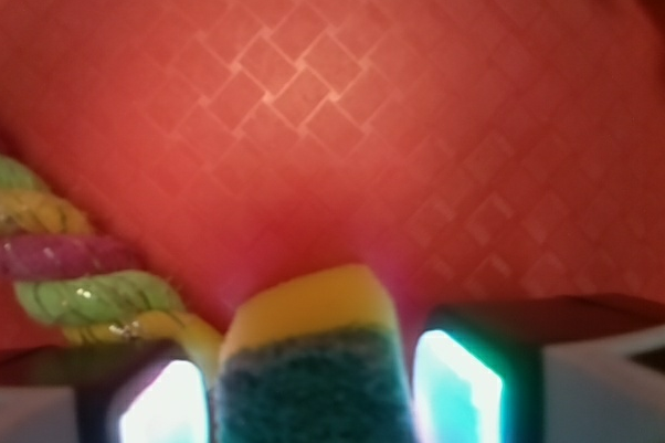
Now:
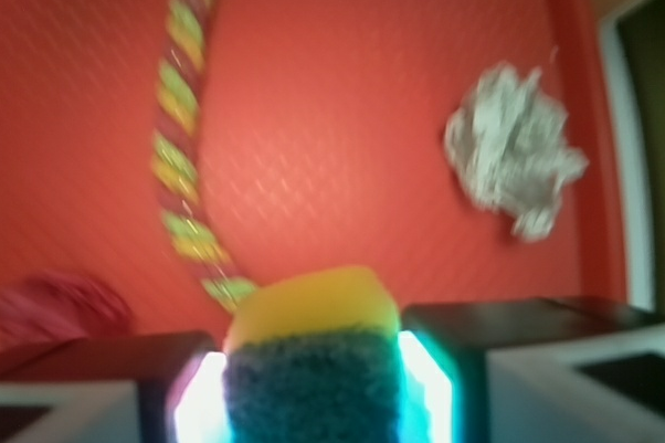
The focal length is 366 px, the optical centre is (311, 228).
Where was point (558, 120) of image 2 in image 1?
out of view
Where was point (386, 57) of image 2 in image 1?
out of view
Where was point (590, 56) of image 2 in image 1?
out of view
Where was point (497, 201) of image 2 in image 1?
out of view
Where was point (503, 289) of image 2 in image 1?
[641, 195]
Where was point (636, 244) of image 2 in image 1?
out of view
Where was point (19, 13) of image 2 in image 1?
out of view
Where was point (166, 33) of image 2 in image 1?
out of view
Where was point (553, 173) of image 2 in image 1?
out of view
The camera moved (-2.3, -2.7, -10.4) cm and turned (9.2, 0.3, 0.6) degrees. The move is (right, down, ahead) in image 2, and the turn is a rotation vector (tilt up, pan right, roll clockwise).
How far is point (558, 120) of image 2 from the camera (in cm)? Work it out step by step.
Match in image 1: out of view, so can't triangulate
Estimated depth ≈ 16.0 cm
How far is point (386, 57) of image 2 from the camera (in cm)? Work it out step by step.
Match in image 1: out of view, so can't triangulate
Estimated depth ≈ 18.1 cm
